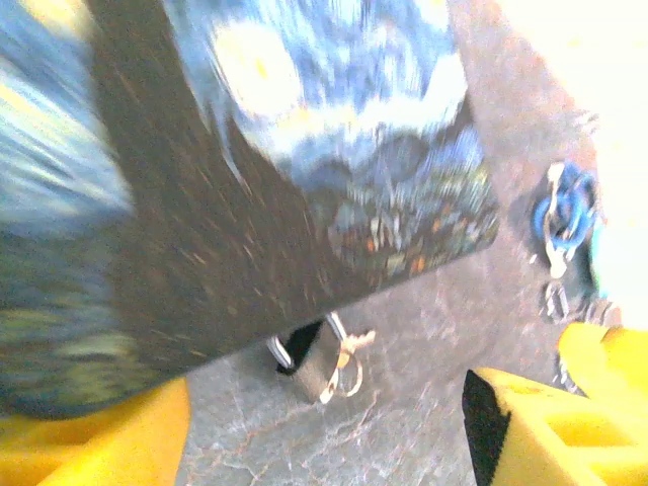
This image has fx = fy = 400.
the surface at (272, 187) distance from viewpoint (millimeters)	90
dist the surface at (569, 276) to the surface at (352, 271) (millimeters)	445
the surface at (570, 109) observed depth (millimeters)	587
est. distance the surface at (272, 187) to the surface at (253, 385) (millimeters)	102
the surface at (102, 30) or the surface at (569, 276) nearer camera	surface at (102, 30)
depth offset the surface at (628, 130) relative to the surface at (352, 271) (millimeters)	583
